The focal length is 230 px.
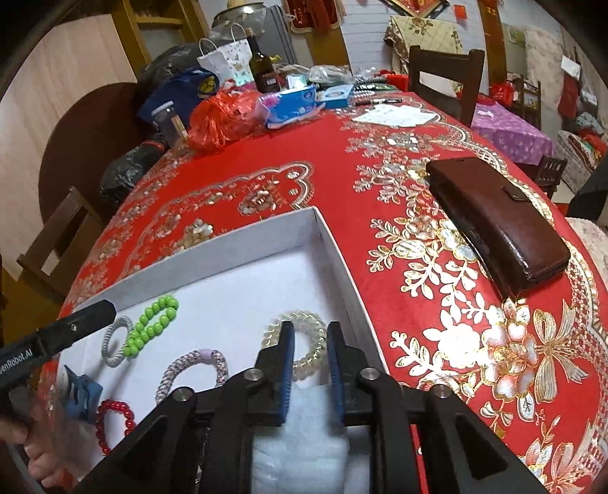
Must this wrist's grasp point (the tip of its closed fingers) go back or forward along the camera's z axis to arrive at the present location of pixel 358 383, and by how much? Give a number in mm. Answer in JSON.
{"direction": "back", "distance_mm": 54}

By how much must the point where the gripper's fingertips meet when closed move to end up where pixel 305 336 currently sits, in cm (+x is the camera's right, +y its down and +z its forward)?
(-0.1, 0.5, 1.5)

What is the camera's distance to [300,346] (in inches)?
5.55

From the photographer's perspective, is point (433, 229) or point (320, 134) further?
point (320, 134)

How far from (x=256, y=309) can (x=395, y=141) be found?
0.300m

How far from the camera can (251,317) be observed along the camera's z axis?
0.163m

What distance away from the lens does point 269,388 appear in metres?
0.074

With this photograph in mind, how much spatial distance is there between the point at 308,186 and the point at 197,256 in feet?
0.477

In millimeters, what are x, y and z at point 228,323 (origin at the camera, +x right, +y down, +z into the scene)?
(-57, 40, 164)

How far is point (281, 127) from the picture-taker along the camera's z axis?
0.444 metres

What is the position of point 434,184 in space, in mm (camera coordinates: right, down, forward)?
(130, -86, 200)

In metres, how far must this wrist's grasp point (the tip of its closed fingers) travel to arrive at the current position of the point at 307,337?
0.016

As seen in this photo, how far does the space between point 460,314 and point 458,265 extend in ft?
0.133

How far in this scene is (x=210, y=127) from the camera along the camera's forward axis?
43.4cm

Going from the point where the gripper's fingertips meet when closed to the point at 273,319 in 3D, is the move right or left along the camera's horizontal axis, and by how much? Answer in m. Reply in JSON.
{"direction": "left", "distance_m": 0.023}

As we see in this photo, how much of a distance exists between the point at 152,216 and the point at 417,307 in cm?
41.7

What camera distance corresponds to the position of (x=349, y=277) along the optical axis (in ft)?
0.403

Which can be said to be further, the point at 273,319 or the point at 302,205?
the point at 302,205

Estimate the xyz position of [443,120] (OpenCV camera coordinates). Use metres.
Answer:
(0.264, -0.288, 0.325)

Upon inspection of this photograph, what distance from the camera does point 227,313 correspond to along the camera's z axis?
0.558ft

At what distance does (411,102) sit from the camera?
1.376 feet

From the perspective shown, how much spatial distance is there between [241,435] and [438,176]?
0.250 metres

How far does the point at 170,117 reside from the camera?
0.497 metres

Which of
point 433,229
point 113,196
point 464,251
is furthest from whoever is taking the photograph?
point 113,196

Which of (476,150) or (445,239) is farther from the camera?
(476,150)

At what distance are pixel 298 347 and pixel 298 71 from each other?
0.909 m

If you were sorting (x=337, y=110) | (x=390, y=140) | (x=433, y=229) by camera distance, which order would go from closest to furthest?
(x=433, y=229) → (x=390, y=140) → (x=337, y=110)
